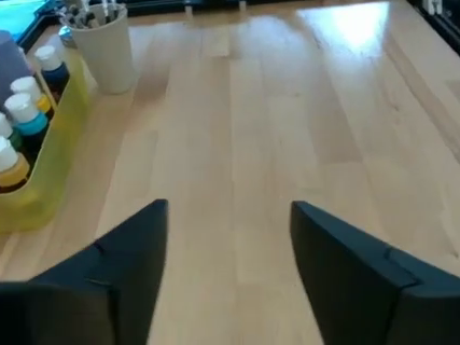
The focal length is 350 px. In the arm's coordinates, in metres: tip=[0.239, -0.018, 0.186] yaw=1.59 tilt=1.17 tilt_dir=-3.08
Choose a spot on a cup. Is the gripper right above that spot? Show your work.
Cup: at (102, 42)
Going straight down, the gripper lands: below the image
Gap right in the image ≈ -0.145 m
Gap up in the image ≈ 0.372 m
Image right, in the arm's axes = (cos(yaw), sin(yaw)) = (cos(1.59), sin(1.59)) = (-0.019, 1.000)
Image up, in the arm's axes = (-sin(yaw), cos(yaw)) = (-1.000, -0.019)
Move = gap right × image right + gap up × image up = -0.145 × (-0.019, 1.000) + 0.372 × (-1.000, -0.019) = (-0.369, -0.152) m
Target = tip + move = (0.239, -0.018) + (-0.369, -0.152) = (-0.130, -0.170) m
Distance to move = √((-0.369)² + (-0.152)²) = 0.399 m
Lined up (within 0.02 m)? 0.399 ≥ 0.02, so no
